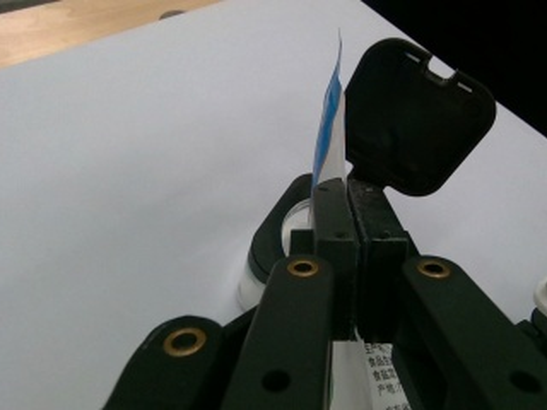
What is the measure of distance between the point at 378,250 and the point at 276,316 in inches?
1.20

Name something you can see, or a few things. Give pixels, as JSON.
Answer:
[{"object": "thin blue-and-white film", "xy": [327, 128]}]

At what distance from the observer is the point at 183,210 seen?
284 mm

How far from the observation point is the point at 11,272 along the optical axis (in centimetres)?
24.0

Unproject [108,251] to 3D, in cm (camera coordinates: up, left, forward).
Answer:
(-3.1, 10.9, 25.7)

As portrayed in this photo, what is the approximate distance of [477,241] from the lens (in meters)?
0.320

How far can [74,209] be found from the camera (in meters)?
0.269

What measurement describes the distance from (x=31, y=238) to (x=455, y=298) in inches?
10.52

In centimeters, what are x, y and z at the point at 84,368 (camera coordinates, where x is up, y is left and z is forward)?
(-9.2, 10.6, 21.9)

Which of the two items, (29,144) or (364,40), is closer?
(29,144)

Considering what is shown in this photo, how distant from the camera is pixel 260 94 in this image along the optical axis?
366 millimetres

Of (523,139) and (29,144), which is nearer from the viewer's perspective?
(29,144)

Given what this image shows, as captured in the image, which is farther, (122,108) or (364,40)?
(364,40)

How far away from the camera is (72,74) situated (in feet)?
1.097

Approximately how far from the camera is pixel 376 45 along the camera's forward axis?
178 mm

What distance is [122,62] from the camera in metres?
0.354

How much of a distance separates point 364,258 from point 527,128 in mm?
465

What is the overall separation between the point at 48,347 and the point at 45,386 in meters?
0.021
